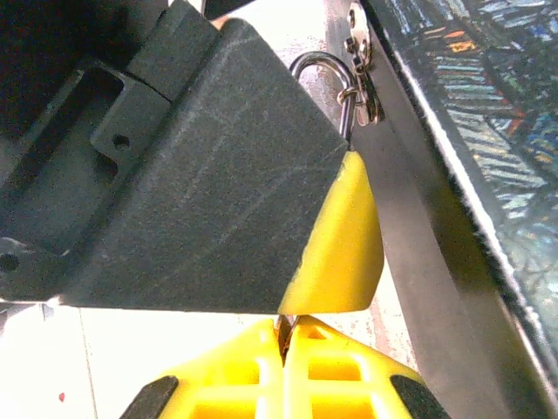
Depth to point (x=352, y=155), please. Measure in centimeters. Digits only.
6.8
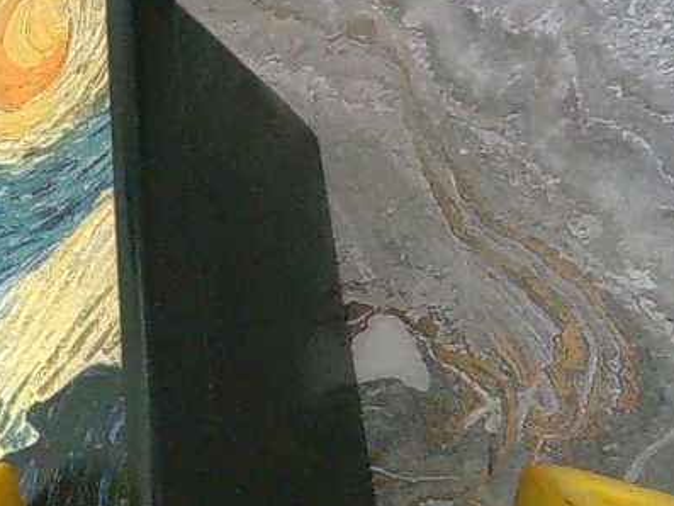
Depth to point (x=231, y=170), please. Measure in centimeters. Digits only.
12.3
